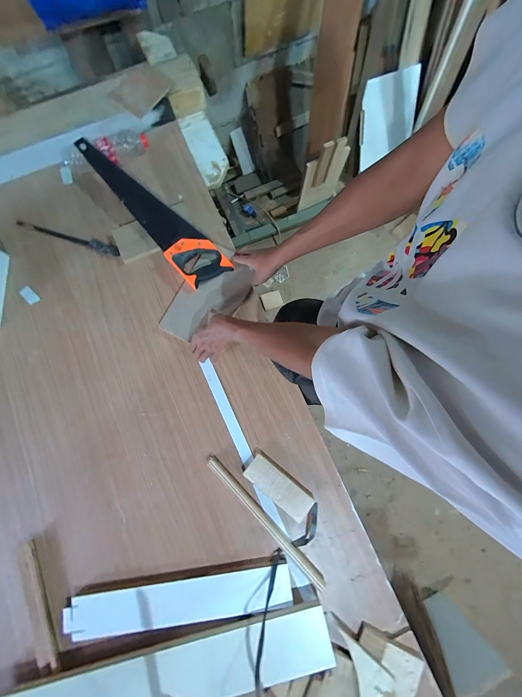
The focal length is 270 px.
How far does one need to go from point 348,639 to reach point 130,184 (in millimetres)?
1169

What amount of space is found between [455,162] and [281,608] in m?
0.798

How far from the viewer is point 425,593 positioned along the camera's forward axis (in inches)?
46.48

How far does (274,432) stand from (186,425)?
0.212 m

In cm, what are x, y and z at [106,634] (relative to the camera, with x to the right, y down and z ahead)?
(-31.3, 58.0, 53.9)

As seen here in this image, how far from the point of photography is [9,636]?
1.840ft

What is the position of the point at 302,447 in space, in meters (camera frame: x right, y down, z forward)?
(0.097, 0.233, 0.625)

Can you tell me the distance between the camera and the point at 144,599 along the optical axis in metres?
0.555

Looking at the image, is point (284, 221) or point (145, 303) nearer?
point (145, 303)

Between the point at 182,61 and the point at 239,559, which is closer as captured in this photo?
the point at 239,559

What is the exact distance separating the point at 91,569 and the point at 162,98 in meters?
1.163

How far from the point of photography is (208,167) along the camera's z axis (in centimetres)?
75.7

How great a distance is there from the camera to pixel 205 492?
1.996ft

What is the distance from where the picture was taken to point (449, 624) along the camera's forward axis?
1044 millimetres

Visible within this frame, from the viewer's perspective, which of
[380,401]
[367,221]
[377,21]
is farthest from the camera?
[377,21]

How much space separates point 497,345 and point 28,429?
86.8 centimetres

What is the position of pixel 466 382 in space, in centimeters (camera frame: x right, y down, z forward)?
(10.3, 1.7, 13.3)

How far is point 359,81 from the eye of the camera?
4.003 feet

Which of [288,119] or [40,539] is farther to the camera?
[288,119]

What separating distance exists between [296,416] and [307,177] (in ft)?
3.881

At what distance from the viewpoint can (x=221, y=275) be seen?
0.672m

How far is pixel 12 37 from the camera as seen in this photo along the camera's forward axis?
0.696 m

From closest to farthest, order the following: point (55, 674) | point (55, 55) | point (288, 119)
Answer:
1. point (55, 674)
2. point (55, 55)
3. point (288, 119)
